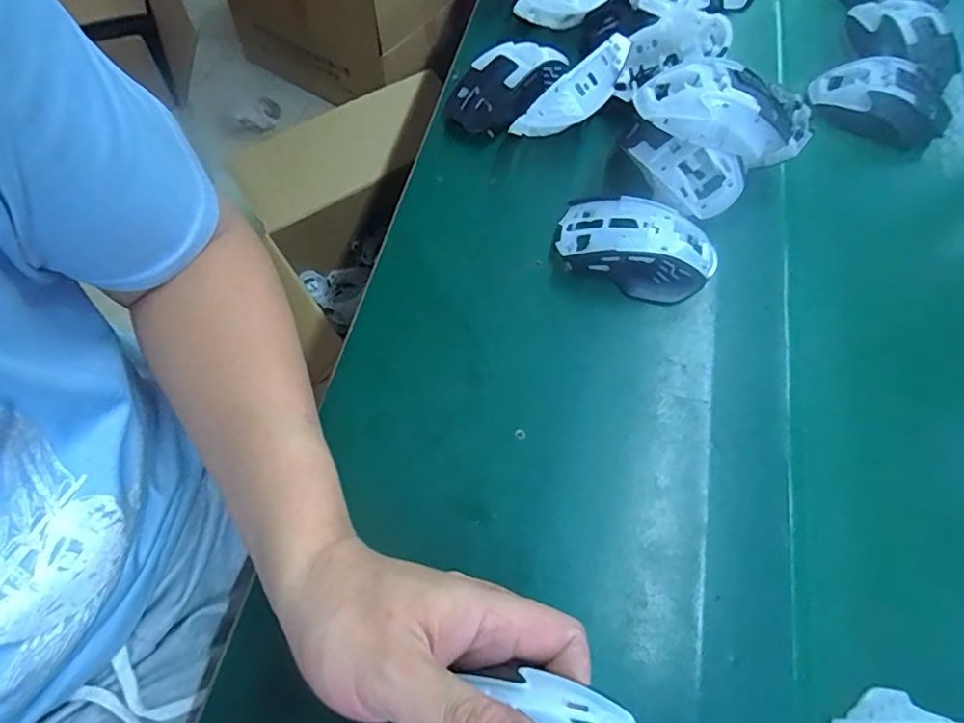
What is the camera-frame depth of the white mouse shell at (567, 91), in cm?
44.3
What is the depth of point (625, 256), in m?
0.389
